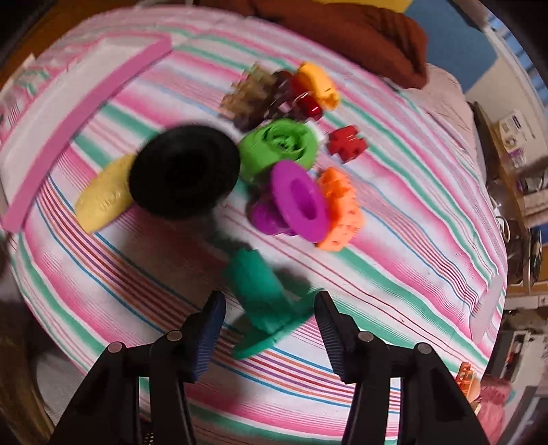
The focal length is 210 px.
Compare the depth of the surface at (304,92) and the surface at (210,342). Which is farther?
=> surface at (304,92)
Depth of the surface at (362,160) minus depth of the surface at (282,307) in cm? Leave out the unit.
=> 8.3
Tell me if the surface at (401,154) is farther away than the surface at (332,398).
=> Yes
